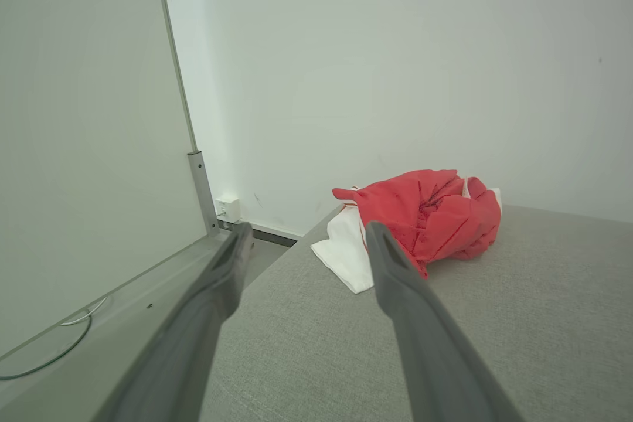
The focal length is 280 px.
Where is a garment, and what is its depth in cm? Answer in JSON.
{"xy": [436, 208], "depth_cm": 32.4}
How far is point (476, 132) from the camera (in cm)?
62.8
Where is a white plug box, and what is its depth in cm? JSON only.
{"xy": [225, 203], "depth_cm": 108.6}
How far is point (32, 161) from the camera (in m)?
0.588
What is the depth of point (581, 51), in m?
0.491
